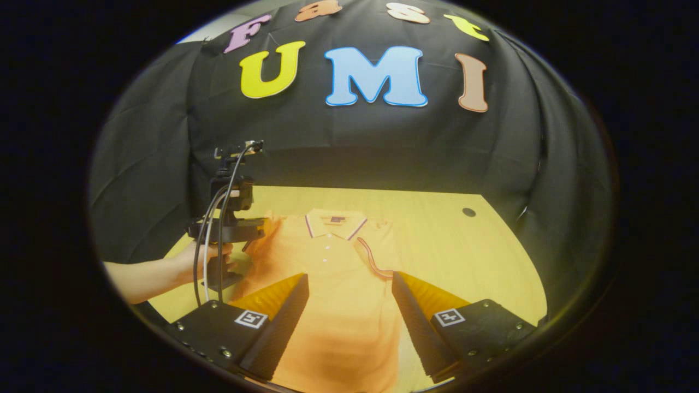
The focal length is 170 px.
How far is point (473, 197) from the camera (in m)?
0.612
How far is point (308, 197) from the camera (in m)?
0.628
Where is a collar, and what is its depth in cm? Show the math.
Pixel: (341, 222)
Opposite edges: (306, 222), (361, 226)
Size in the image = √((361 - 306)² + (226 - 222)²) = 55 px
Physical size ≈ 15.8 cm
Distance from the camera = focal length × physical size / size in the image = 170 × 15.8 / 55 = 48.8 cm
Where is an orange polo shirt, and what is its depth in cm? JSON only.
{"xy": [333, 244], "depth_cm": 42.2}
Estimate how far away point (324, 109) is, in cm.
54.1
